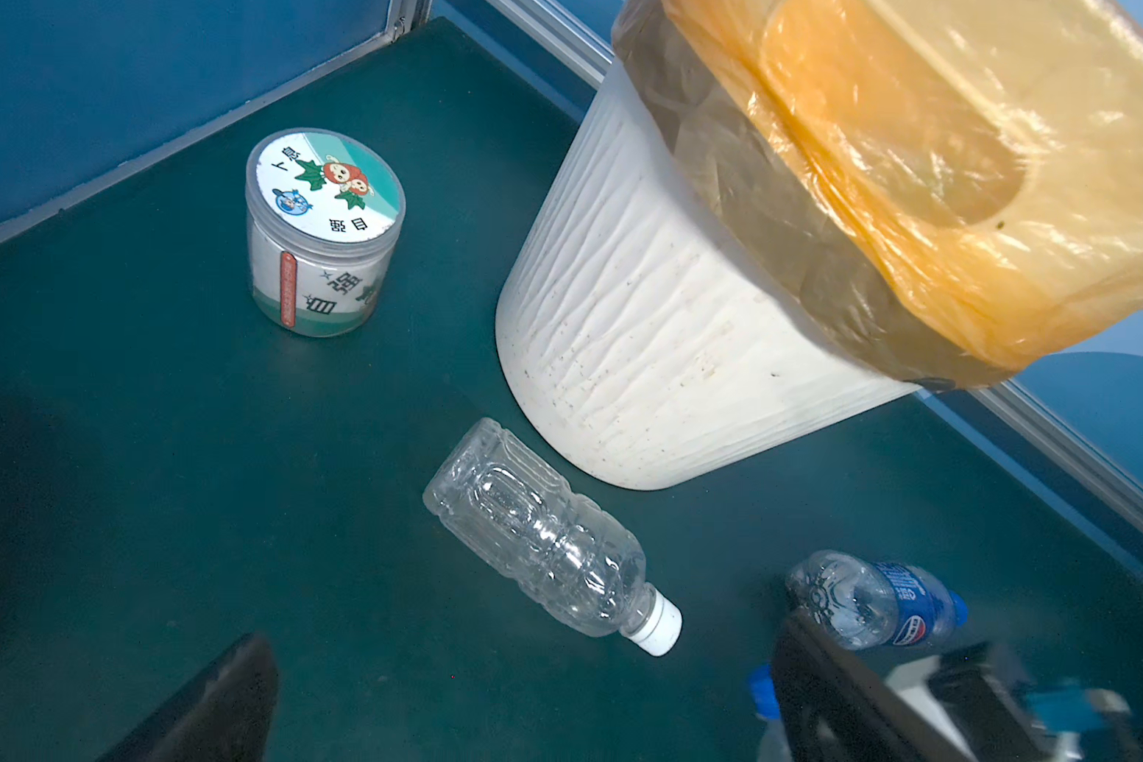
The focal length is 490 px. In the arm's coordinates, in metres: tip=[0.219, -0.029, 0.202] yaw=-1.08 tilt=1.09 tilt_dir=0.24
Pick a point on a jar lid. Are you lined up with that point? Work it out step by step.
Jar lid: at (324, 194)
Going straight down, the gripper lands at: (345, 666)
Error right in the image ≈ -0.060 m
Error up in the image ≈ 0.197 m
Image right, in the arm's axes = (cos(yaw), sin(yaw)) = (cos(-1.08), sin(-1.08)) = (0.471, -0.882)
Image up, in the arm's axes = (-sin(yaw), cos(yaw)) = (0.882, 0.471)
Move = error right × image right + error up × image up = -0.060 × (0.471, -0.882) + 0.197 × (0.882, 0.471) = (0.145, 0.146) m
New position = tip + move = (0.219, -0.029) + (0.145, 0.146) = (0.364, 0.117) m
Length of the move = √(0.145² + 0.146²) = 0.206 m
Lined up (within 0.02 m)? 0.206 ≥ 0.02, so no
